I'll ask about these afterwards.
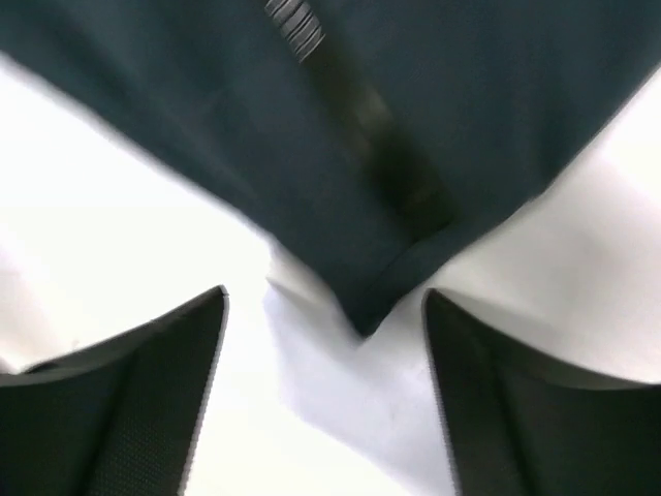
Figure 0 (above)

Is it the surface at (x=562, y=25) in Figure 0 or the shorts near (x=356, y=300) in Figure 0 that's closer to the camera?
the surface at (x=562, y=25) in Figure 0
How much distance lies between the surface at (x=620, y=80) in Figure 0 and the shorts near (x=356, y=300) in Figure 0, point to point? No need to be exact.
11 cm
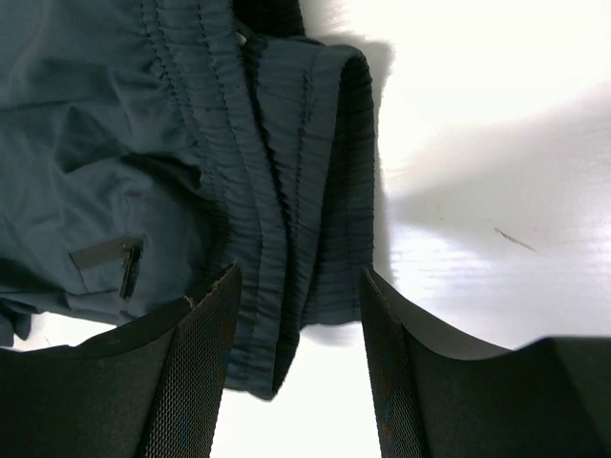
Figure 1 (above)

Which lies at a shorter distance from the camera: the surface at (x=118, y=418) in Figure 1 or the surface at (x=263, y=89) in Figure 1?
the surface at (x=118, y=418) in Figure 1
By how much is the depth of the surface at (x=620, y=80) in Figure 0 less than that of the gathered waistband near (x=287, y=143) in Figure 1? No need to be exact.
6 cm
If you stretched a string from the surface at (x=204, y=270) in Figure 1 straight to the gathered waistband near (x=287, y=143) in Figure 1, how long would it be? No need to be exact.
9 cm
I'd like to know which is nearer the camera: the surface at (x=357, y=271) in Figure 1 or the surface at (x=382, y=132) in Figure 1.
the surface at (x=382, y=132) in Figure 1
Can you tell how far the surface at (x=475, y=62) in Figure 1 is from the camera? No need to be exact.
14 cm
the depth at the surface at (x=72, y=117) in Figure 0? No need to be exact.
17 cm
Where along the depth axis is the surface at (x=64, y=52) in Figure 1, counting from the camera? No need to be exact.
19 cm
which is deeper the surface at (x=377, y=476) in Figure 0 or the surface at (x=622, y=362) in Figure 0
the surface at (x=377, y=476) in Figure 0
